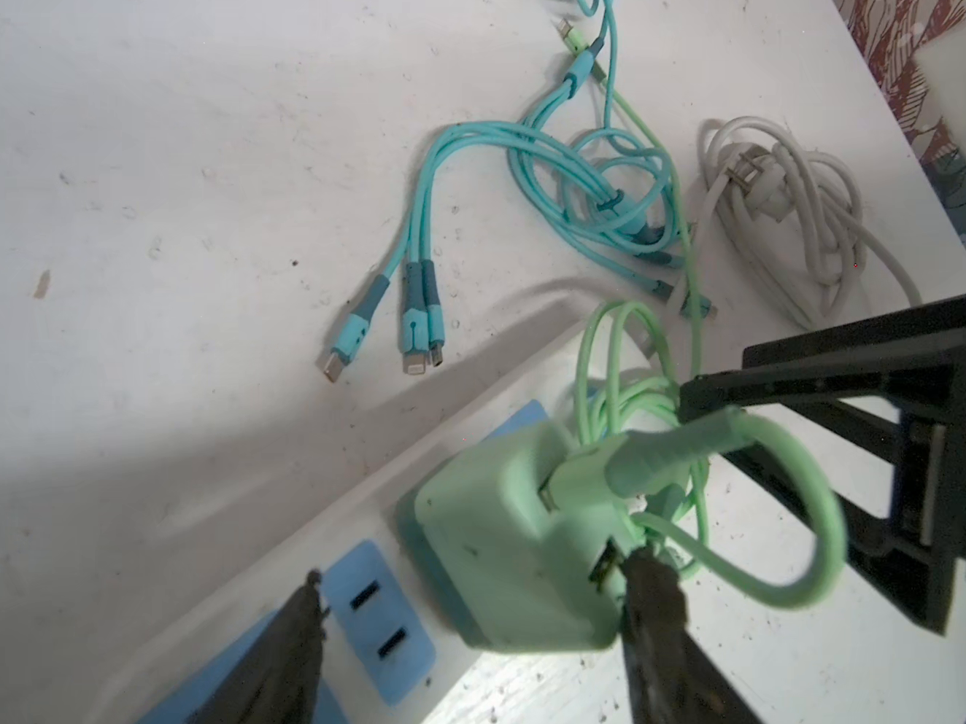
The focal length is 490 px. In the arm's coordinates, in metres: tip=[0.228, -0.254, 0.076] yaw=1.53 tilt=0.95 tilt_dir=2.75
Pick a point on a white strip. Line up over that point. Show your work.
White strip: pixel (199, 655)
Spot straight below the gripper: (398, 593)
Gap right in the image ≈ -0.044 m
Gap up in the image ≈ -0.009 m
Image right, in the arm's axes = (cos(yaw), sin(yaw)) = (cos(1.53), sin(1.53)) = (0.041, 0.999)
Image up, in the arm's axes = (-sin(yaw), cos(yaw)) = (-0.999, 0.041)
Move = gap right * image right + gap up * image up = -0.044 * (0.041, 0.999) + (-0.009) * (-0.999, 0.041) = (0.007, -0.044) m
New position = tip + move = (0.228, -0.254) + (0.007, -0.044) = (0.235, -0.298) m
Distance to move = sqrt(0.007^2 + (-0.044)^2) = 0.045 m
Lined up already (within 0.02 m)? 0.045 >= 0.02, so no
